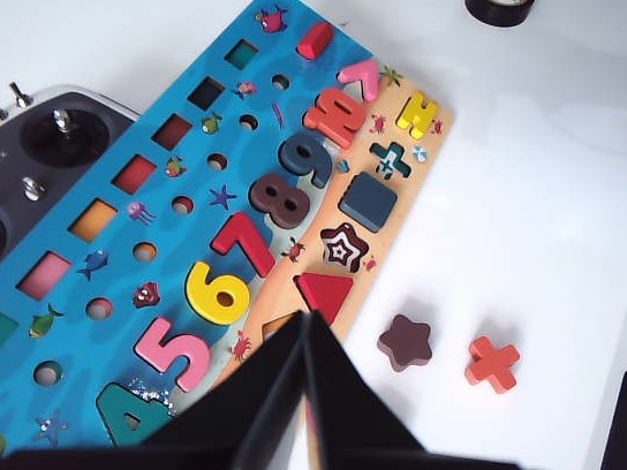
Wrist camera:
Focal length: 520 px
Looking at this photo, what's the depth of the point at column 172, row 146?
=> Close to 32.8 cm.
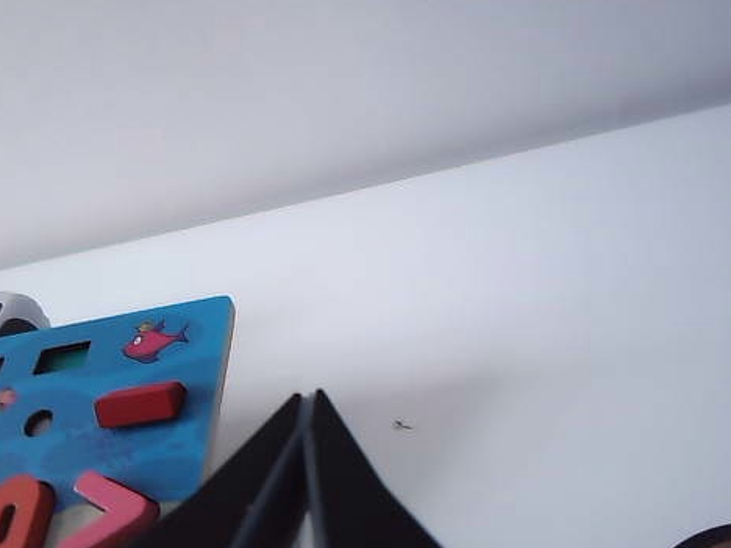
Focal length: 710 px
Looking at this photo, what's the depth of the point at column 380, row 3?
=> Close to 50.7 cm.
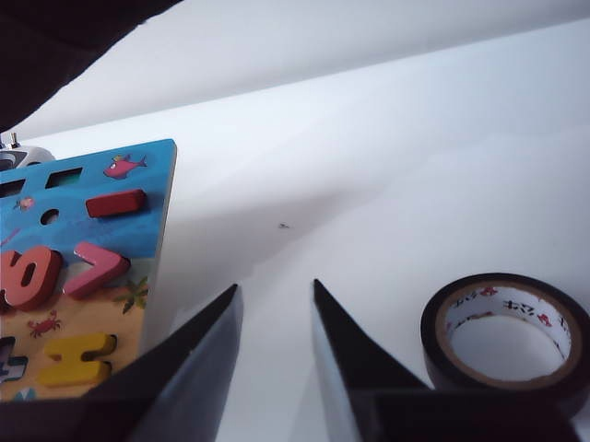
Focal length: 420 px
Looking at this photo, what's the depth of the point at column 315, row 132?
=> Close to 39.8 cm.
